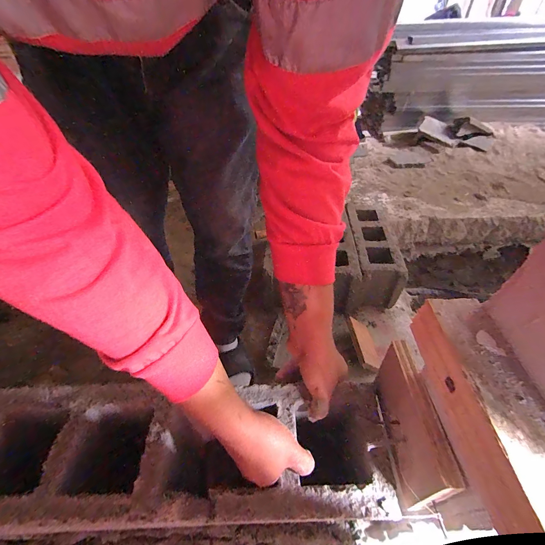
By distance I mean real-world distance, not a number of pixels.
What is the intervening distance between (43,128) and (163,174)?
247 millimetres

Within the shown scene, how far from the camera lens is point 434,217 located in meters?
1.47

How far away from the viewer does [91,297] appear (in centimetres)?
21.6

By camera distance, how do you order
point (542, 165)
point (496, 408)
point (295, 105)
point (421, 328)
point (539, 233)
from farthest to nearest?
point (542, 165) → point (539, 233) → point (295, 105) → point (421, 328) → point (496, 408)

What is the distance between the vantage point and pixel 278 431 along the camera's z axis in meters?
0.31

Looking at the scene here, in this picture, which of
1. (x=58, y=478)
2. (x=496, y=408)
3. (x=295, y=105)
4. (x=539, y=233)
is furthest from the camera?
(x=539, y=233)

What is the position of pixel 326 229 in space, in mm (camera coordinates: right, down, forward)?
(59, -47, 307)

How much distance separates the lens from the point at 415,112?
2.02 metres

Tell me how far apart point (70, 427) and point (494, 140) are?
247.6 centimetres

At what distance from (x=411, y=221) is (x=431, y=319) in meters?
1.38

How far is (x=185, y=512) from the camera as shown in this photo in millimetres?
302

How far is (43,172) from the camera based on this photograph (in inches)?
7.68

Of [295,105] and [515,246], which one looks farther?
[515,246]

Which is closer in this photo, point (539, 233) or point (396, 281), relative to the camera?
point (396, 281)

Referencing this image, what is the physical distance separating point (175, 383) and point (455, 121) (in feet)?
7.77

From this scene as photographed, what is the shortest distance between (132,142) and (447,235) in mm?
1521

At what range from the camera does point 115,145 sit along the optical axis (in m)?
0.40

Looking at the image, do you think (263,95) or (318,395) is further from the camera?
(318,395)

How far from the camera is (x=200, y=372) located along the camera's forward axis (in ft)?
0.90

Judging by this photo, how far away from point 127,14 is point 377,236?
972 millimetres

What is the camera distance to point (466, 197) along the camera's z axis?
1549 mm

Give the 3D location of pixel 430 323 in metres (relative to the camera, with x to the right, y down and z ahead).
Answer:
(0.122, 0.040, 0.219)

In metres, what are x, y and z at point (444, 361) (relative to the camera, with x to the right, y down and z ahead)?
(0.123, 0.064, 0.202)
